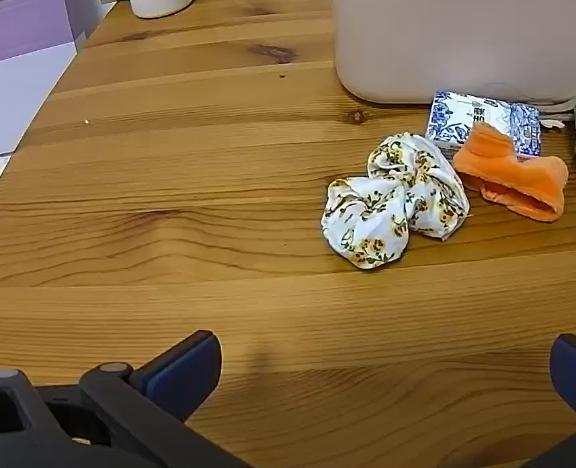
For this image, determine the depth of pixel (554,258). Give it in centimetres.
22.0 cm.
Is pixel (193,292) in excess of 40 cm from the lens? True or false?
False.
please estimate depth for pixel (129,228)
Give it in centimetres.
26.7 cm.
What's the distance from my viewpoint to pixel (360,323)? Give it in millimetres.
212 mm.
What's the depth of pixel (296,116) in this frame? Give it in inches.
12.5 in.
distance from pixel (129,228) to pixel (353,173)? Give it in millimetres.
128 mm.
